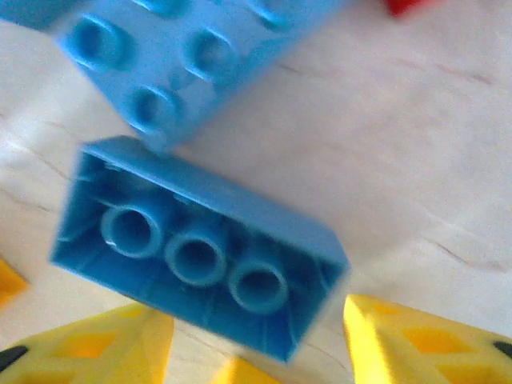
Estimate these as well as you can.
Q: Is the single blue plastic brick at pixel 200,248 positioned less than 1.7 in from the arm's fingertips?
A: Yep
